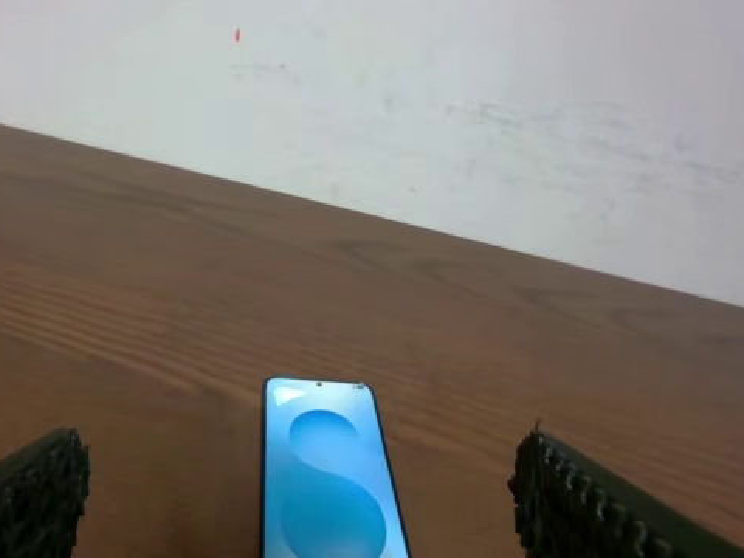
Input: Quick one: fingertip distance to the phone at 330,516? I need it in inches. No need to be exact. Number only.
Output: 8
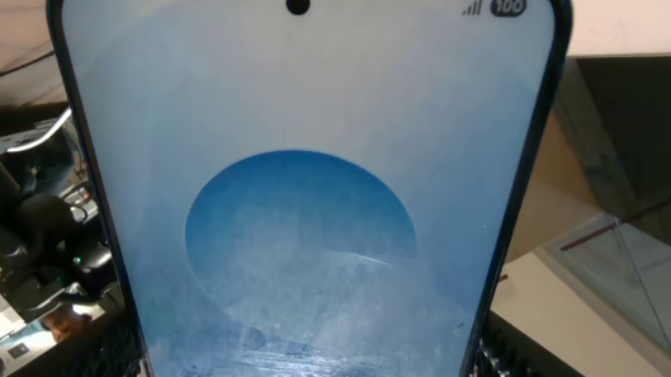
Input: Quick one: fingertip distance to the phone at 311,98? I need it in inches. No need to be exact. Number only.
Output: 2
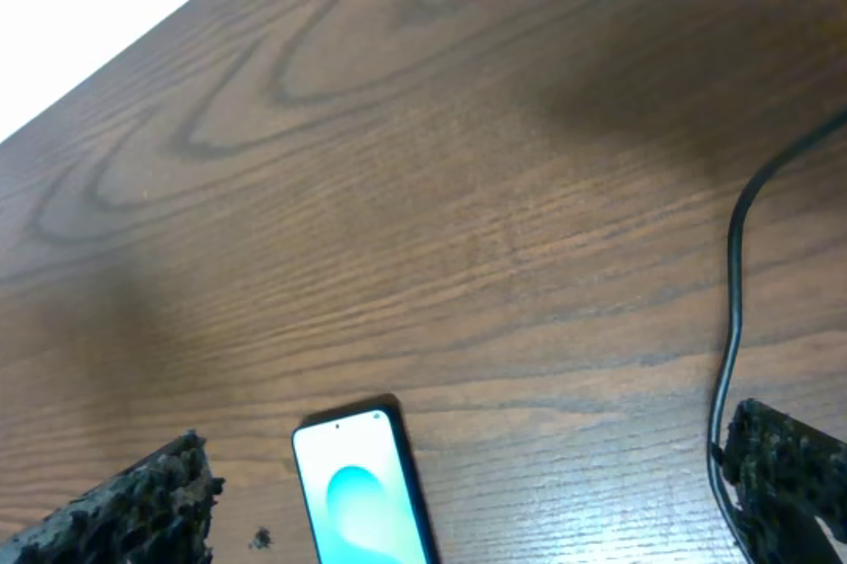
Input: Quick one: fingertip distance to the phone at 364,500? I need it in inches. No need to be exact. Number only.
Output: 8
